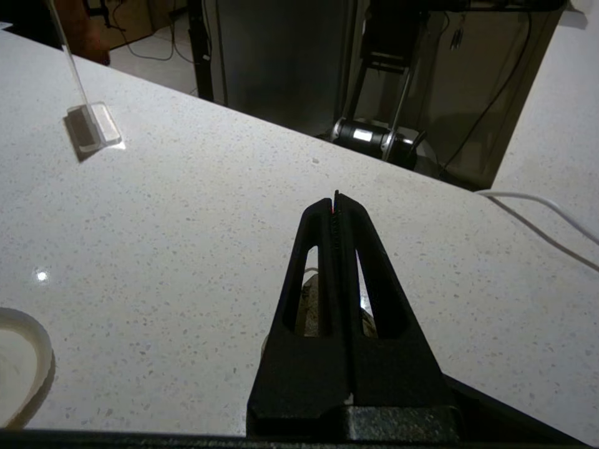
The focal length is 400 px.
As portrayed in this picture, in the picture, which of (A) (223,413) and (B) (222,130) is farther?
(B) (222,130)

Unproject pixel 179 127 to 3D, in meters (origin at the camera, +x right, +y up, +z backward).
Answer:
(-0.145, 0.117, -0.482)

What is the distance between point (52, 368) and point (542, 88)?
671 millimetres

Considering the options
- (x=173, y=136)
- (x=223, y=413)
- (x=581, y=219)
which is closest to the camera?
(x=223, y=413)

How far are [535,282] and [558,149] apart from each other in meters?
0.224

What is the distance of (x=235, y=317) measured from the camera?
0.286 metres

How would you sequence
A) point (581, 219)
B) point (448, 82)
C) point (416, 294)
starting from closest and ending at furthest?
point (416, 294) → point (581, 219) → point (448, 82)

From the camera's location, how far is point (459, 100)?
138.0 cm

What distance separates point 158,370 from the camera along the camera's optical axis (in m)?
0.256

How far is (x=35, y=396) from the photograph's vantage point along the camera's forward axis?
0.804 feet

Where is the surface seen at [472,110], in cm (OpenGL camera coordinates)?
(60.2, 39.8, -138.5)

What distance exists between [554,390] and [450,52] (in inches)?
50.64

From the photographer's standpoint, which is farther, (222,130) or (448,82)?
(448,82)

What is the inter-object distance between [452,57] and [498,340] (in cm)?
126.4

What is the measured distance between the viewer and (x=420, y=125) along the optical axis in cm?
149.7

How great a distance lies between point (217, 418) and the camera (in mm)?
233

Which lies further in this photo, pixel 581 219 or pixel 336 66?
pixel 336 66

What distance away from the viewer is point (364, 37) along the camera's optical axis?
1085 millimetres

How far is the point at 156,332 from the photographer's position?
0.278 meters

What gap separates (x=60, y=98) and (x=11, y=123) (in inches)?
2.93

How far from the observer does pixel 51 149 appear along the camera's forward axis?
442 mm

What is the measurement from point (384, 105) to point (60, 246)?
1.372m

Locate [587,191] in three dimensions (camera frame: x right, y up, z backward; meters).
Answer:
(0.291, 0.033, -0.398)
